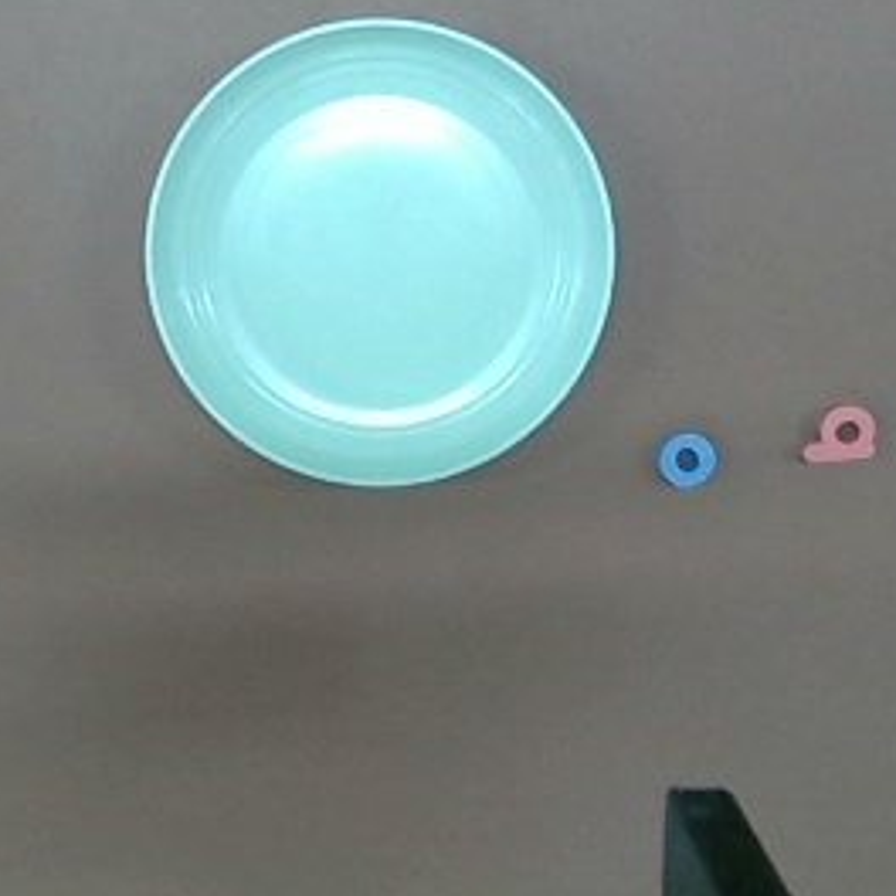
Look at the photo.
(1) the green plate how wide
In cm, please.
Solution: About 19.8 centimetres
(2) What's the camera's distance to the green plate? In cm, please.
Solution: About 57.4 centimetres
